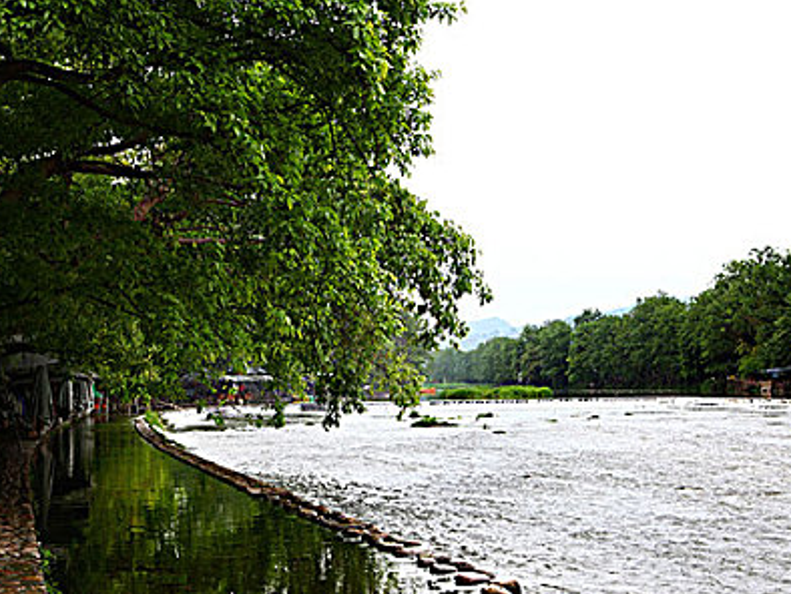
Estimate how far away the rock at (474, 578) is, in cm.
790.6
